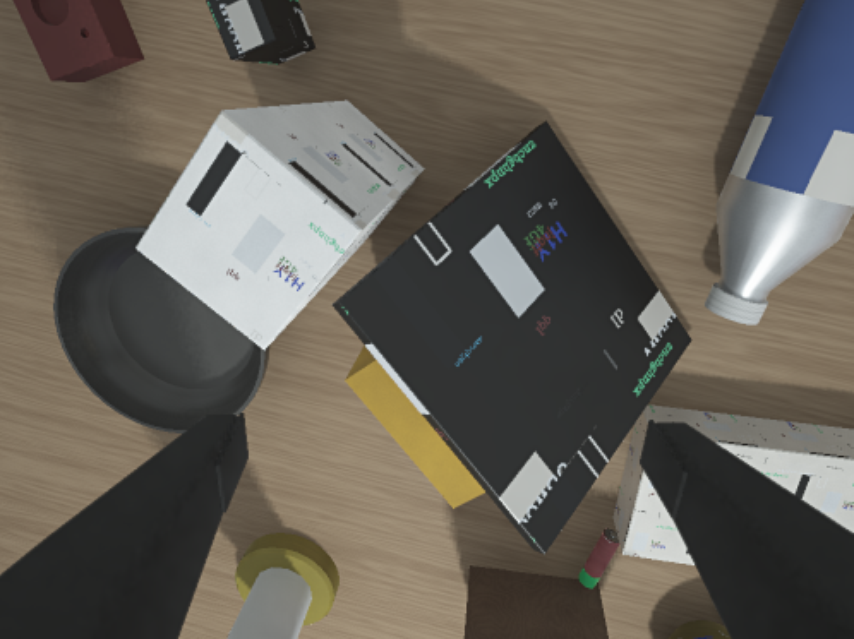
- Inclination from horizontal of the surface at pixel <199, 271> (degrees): 0 deg
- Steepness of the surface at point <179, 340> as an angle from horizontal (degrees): 0 deg
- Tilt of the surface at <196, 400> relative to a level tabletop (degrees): 43 deg
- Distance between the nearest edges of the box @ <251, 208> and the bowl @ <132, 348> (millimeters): 58 mm
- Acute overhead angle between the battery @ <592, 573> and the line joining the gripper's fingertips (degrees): 75 deg
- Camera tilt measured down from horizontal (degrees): 66 deg
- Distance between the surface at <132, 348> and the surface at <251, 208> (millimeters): 284 mm
